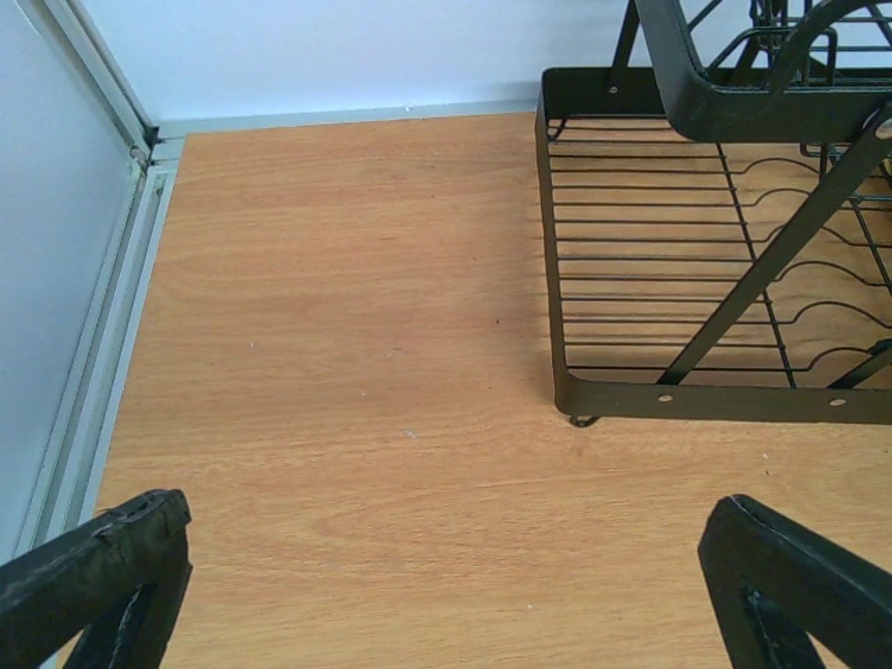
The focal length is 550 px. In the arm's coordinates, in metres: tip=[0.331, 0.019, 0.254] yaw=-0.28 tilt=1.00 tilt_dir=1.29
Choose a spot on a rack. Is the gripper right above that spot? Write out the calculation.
Rack: at (717, 208)
Where the gripper would land: (447, 618)
Error right in the image ≈ 0.221 m
Error up in the image ≈ 0.302 m
Image right, in the arm's axes = (cos(yaw), sin(yaw)) = (cos(-0.28), sin(-0.28)) = (0.961, -0.276)
Image up, in the arm's axes = (-sin(yaw), cos(yaw)) = (0.276, 0.961)
Move = error right × image right + error up × image up = 0.221 × (0.961, -0.276) + 0.302 × (0.276, 0.961) = (0.296, 0.229) m
New position = tip + move = (0.331, 0.019) + (0.296, 0.229) = (0.627, 0.248) m
Length of the move = √(0.296² + 0.229²) = 0.374 m
Lined up (within 0.02 m)? 0.374 ≥ 0.02, so no
